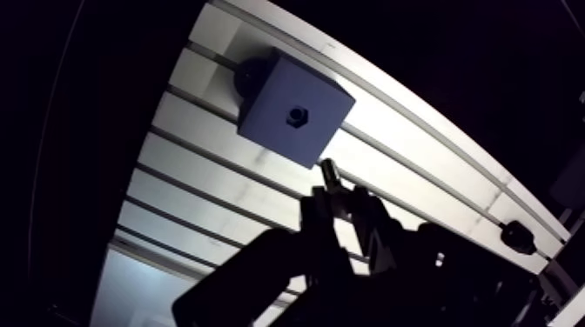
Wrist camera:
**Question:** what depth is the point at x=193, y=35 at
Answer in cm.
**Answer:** ~30.0 cm

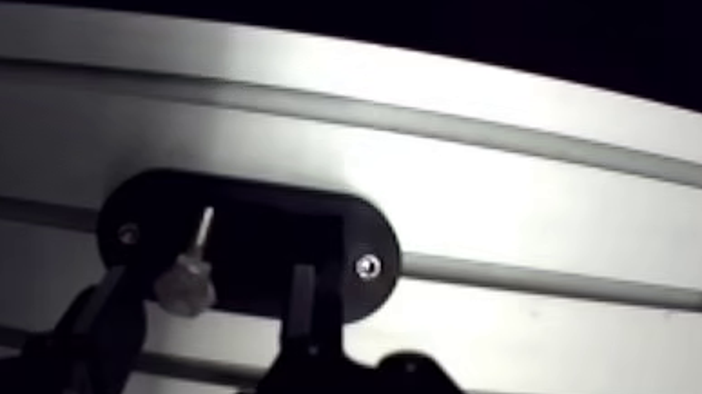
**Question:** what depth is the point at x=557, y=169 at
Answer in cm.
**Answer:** ~24.4 cm

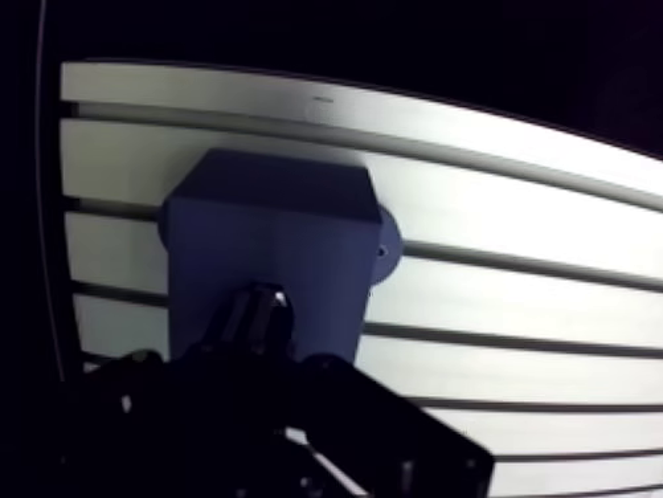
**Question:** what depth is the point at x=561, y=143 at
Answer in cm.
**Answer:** ~23.1 cm

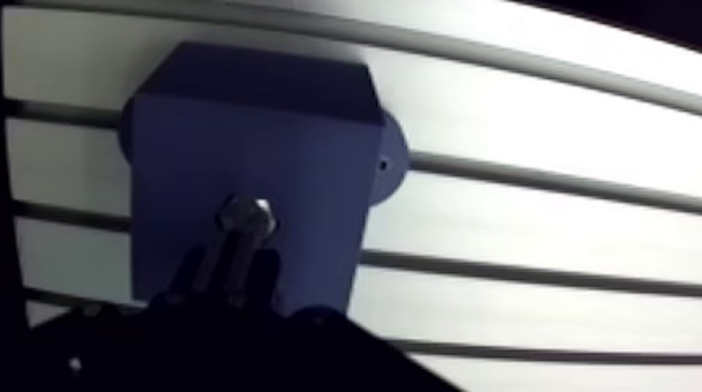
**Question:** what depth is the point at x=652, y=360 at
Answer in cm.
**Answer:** ~32.9 cm

